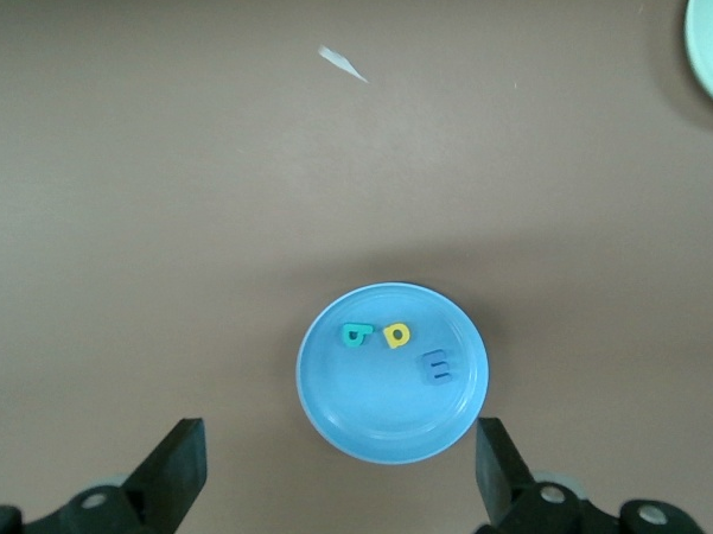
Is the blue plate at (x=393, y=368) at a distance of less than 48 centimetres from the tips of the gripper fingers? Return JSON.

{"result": true}

